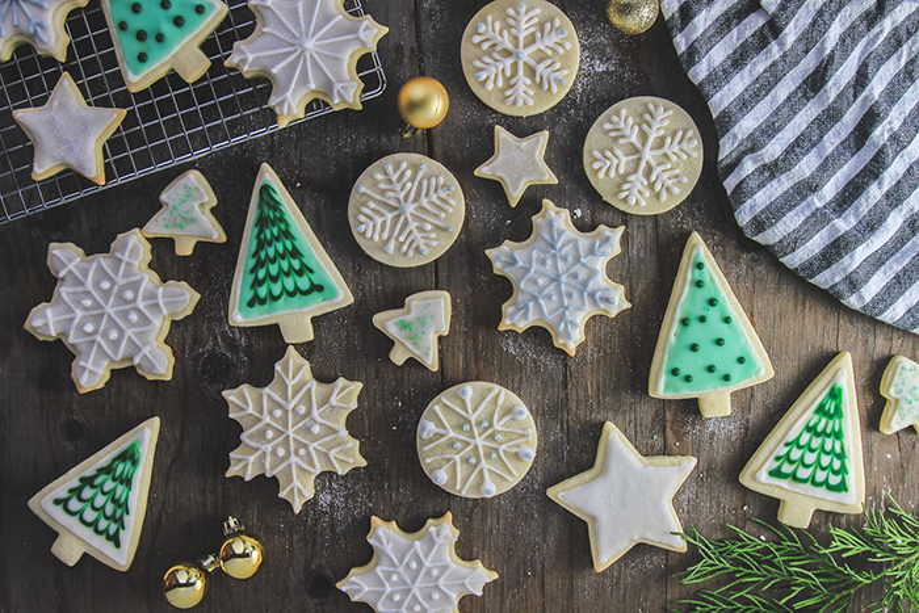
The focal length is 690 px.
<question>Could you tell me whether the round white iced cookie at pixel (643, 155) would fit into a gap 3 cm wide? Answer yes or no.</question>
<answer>No</answer>
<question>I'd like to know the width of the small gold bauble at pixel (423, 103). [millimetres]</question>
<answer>~27 mm</answer>
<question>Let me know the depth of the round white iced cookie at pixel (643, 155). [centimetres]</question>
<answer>~37.8 cm</answer>
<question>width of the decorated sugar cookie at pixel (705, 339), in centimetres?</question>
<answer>~5.5 cm</answer>
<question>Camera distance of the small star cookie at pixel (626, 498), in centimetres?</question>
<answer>~38.6 cm</answer>
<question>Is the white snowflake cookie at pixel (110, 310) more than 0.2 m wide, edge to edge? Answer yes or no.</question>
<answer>No</answer>
